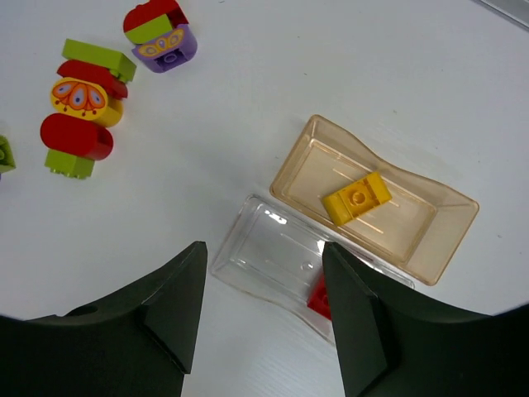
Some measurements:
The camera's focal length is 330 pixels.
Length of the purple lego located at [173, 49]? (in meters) around 0.059 m
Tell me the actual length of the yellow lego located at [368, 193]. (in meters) around 0.062 m
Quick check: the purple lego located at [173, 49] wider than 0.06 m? no
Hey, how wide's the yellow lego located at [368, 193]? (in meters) around 0.031 m
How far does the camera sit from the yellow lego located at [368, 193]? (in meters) around 0.321 m
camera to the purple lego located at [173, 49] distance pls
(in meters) around 0.325 m
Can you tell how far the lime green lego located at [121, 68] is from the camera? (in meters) around 0.336 m
